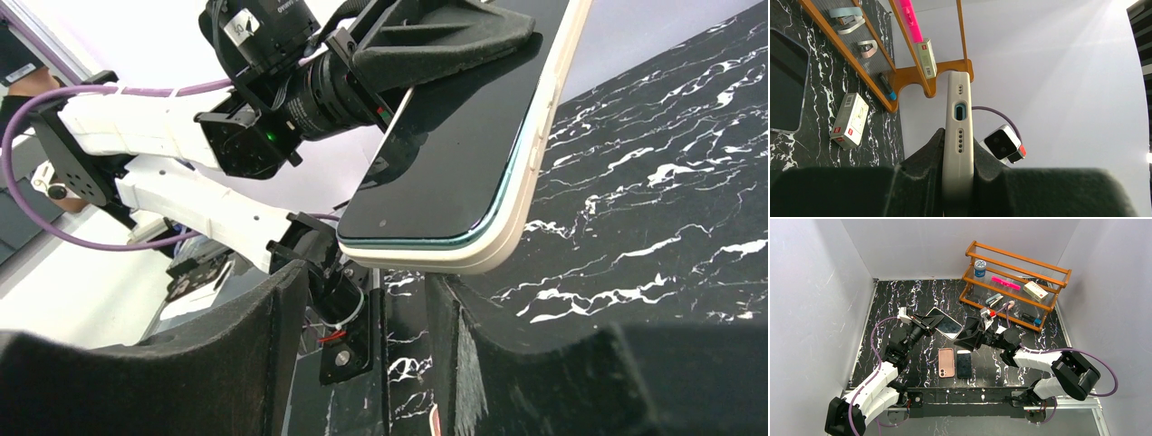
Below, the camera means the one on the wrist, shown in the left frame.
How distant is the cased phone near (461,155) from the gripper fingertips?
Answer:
about 0.055 m
